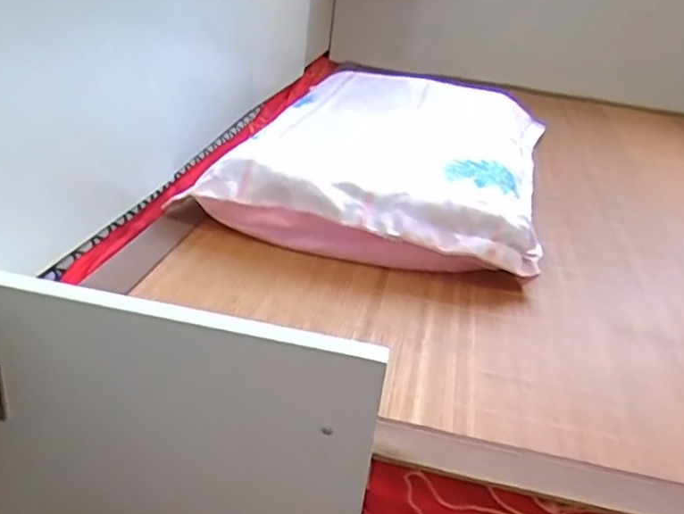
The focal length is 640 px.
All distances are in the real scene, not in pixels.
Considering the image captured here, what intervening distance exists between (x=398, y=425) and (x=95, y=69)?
1216 mm

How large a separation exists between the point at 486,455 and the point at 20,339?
0.364m

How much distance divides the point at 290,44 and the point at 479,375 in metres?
0.875

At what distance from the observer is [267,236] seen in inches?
29.91

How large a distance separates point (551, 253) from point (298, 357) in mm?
505

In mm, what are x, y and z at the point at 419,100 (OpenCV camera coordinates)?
(130, -264, 1076)

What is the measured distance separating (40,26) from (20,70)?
120mm

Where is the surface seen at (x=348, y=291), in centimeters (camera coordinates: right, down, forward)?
(0.7, 3.7, 68.3)

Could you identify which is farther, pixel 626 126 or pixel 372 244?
pixel 626 126

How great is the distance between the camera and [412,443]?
0.494 m

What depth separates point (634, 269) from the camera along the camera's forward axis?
0.854 meters

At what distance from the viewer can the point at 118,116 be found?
145.2 centimetres

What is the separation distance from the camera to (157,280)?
0.651 m

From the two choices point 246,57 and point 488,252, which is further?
point 246,57

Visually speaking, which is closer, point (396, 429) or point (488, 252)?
point (396, 429)

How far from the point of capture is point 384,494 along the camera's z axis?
0.497 m

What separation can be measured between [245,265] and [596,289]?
0.431 m

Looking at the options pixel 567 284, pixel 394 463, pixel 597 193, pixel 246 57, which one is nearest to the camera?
pixel 394 463

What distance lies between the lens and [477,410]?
21.17 inches

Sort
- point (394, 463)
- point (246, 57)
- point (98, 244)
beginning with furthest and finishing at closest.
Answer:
point (246, 57), point (98, 244), point (394, 463)

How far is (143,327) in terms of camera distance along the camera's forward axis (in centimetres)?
44.7

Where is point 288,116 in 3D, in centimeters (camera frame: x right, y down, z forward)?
(-8.6, -22.7, 103.2)

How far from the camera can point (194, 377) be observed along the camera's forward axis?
1.524ft
